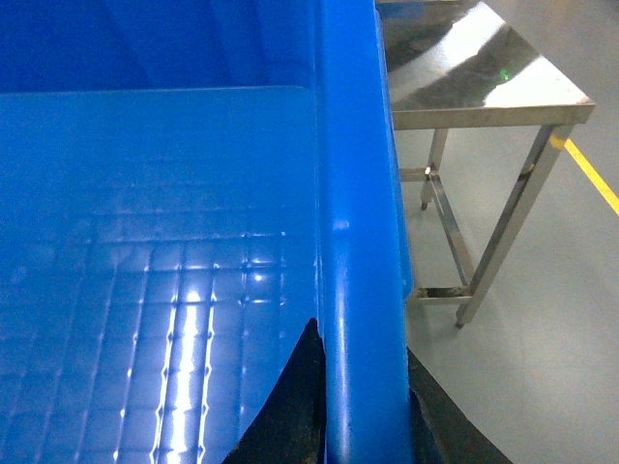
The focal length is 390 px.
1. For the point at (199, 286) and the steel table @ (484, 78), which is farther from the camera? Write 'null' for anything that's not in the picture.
The steel table @ (484, 78)
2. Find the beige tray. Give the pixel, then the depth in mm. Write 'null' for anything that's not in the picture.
null
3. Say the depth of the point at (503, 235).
Approximately 927 mm
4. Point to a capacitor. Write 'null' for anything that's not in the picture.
null
